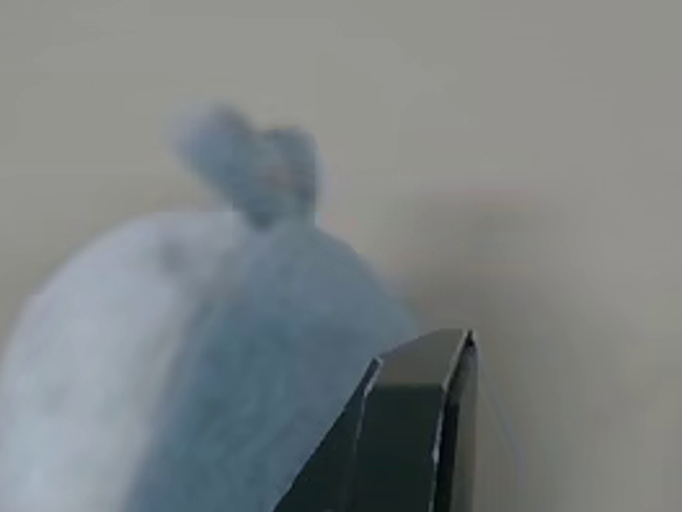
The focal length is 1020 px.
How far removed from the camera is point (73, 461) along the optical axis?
5.00 inches

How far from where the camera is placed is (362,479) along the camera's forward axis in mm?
71

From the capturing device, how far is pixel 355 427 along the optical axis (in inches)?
3.01

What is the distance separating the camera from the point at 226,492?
0.409 ft

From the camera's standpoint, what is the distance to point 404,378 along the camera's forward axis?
0.081 metres

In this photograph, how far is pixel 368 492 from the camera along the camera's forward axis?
7.0 cm

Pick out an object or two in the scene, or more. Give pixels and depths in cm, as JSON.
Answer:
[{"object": "soft grey-blue toy", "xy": [156, 409], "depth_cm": 12.7}]

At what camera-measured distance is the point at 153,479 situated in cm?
12.5

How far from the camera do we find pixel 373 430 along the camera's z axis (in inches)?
2.95
